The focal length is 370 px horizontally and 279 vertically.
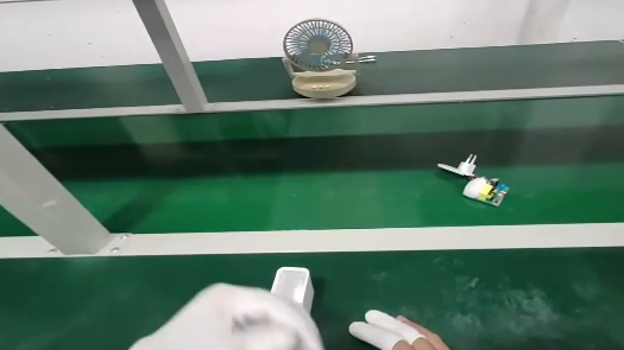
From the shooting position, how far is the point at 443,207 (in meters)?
0.530

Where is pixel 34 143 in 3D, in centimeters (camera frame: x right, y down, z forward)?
(-46.1, -7.4, 64.4)

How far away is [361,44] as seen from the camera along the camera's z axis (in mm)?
2534

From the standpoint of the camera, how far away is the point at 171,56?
0.712 meters

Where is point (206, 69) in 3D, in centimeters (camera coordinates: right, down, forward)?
(-27.1, -36.3, 92.3)

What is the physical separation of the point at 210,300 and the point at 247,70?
0.761m

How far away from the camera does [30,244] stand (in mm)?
546

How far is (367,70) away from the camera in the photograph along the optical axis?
101.8 cm

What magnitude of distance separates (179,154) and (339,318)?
45.6 centimetres

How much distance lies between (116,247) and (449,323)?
42.5cm

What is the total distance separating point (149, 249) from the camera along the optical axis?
0.521 meters

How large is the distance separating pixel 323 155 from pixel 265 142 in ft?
0.406

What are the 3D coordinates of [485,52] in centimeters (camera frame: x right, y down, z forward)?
(52.2, -48.9, 102.4)

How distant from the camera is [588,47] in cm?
103.2

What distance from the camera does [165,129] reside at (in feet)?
2.562

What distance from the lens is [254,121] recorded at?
31.25 inches
